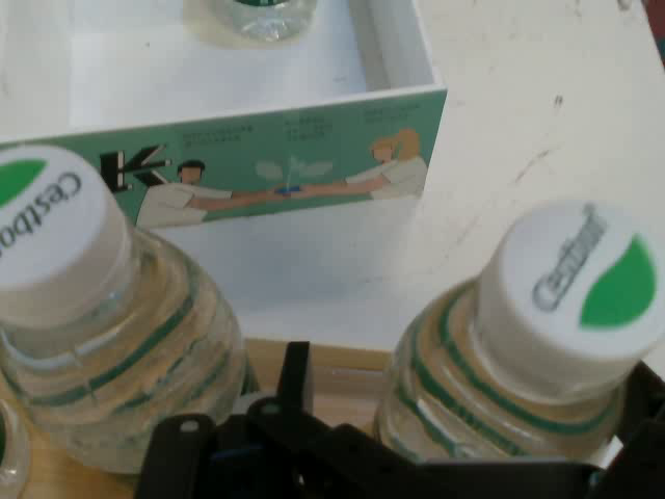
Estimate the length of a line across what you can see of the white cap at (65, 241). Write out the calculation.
Actual size ≈ 3.3 cm
Edge pixels: (65, 150), (65, 323)
Apparent size = 323 - 150 = 173 px
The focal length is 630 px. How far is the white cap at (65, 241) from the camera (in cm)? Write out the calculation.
Depth = focal length × actual size / apparent size = 630 × 3.3 / 173 = 12.0 cm
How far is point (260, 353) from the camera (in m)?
0.28
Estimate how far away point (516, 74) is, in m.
0.39
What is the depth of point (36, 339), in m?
0.13
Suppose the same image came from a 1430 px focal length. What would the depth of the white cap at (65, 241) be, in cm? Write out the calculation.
Depth = focal length × actual size / apparent size = 1430 × 3.3 / 173 = 27.3 cm
